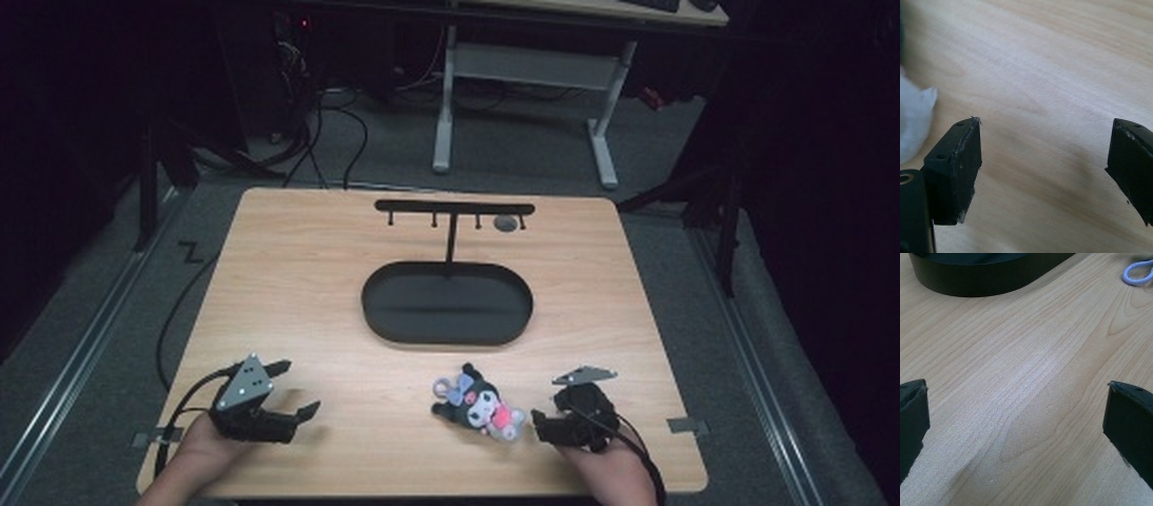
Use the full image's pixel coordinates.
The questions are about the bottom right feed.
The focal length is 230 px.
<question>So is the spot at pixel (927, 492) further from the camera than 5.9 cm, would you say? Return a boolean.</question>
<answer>True</answer>
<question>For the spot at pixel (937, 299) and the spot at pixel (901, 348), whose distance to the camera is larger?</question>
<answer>The spot at pixel (937, 299)</answer>
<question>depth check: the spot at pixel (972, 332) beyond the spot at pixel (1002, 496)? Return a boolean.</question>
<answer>True</answer>
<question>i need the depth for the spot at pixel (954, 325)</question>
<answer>18.6 cm</answer>
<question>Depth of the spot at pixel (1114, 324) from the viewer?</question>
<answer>19.7 cm</answer>
